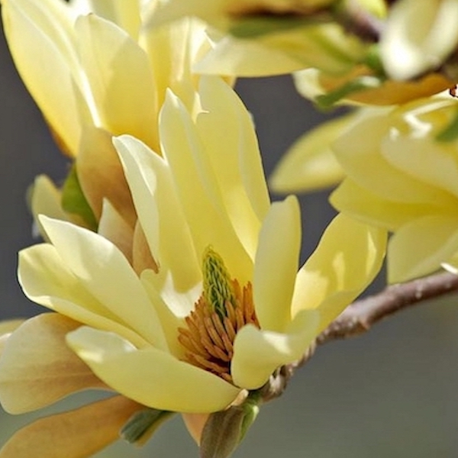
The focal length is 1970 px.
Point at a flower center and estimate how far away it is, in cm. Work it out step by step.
Pixel: (216, 319)
Opposite edges: (210, 371), (222, 259)
Apparent span = sqrt((222 - 210)**2 + (371 - 259)**2) = 113 px
Real span ~ 3.0 cm
Depth = focal length * real span / apparent span = 1970 * 3.0 / 113 = 52.3 cm
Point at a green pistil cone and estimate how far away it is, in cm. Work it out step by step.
Pixel: (217, 282)
Opposite edges: (209, 246), (223, 317)
Apparent span = sqrt((223 - 209)**2 + (317 - 246)**2) = 72 px
Real span ~ 1.9 cm
Depth = focal length * real span / apparent span = 1970 * 1.9 / 72 = 52.0 cm
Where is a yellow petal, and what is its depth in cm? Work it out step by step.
Pixel: (199, 188)
Opposite edges: (167, 94), (242, 283)
Apparent span = sqrt((242 - 167)**2 + (283 - 94)**2) = 203 px
Real span ~ 5.4 cm
Depth = focal length * real span / apparent span = 1970 * 5.4 / 203 = 52.4 cm
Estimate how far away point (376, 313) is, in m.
0.603
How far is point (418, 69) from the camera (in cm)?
41.2
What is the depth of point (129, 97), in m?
0.570
